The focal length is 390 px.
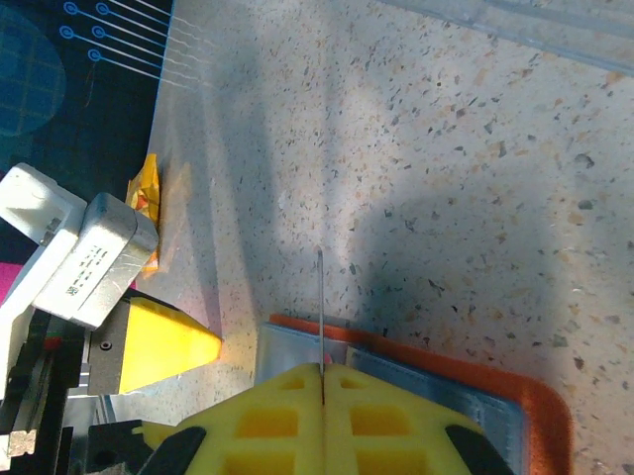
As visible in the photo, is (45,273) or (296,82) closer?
(45,273)

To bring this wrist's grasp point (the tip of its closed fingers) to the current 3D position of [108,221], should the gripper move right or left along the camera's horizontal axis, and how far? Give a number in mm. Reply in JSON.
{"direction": "left", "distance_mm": 74}

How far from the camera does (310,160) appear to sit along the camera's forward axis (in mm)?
190

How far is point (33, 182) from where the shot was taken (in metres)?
0.15

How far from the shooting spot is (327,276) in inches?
6.50

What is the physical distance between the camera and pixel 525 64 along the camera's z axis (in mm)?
105

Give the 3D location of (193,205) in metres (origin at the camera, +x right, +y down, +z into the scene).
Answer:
(-0.110, -0.032, 0.342)

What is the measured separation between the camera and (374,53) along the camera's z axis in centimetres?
16.0

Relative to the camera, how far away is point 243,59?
292 mm

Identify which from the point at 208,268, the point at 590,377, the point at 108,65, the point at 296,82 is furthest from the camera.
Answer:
the point at 108,65

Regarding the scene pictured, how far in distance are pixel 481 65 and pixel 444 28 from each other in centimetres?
2.5

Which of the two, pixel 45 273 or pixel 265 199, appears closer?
pixel 45 273

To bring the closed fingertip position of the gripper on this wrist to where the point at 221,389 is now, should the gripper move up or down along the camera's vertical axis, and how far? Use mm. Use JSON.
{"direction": "down", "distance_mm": 56}

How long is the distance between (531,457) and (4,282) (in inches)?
20.81

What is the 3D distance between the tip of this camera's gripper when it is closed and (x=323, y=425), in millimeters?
29

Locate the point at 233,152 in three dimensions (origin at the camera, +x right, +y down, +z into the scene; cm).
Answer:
(-6.2, -6.4, 28.1)

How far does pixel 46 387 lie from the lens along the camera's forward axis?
14.4 cm

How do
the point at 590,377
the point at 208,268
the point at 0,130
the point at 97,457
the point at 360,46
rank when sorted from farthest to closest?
the point at 0,130 > the point at 208,268 > the point at 360,46 > the point at 97,457 > the point at 590,377

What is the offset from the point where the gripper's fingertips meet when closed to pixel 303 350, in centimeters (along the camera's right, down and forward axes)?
(-0.8, 1.2, 7.1)

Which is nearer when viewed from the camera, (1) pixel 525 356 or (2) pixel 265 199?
(1) pixel 525 356

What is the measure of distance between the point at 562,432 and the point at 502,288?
3.5cm

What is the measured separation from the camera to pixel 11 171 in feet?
0.48

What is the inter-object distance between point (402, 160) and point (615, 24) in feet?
0.22

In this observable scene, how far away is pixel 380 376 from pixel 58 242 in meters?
0.11

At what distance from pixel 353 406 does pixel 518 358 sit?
0.05 metres

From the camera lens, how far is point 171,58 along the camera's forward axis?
53.7cm

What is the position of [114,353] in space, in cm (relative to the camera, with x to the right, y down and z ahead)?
(-11.6, 6.4, 21.8)
